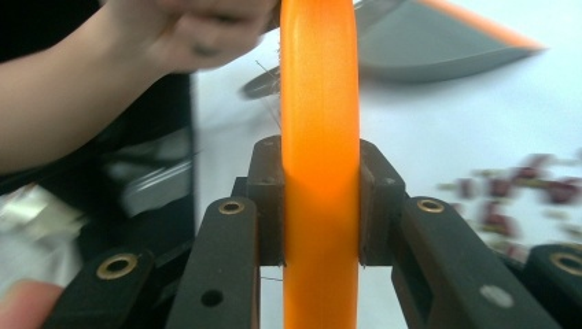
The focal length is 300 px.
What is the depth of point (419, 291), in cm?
6.6
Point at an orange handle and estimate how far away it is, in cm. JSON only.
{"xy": [319, 88], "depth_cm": 7.6}
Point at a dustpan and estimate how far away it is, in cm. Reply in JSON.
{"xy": [439, 41], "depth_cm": 30.3}
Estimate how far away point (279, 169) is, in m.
0.081
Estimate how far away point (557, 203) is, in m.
0.173
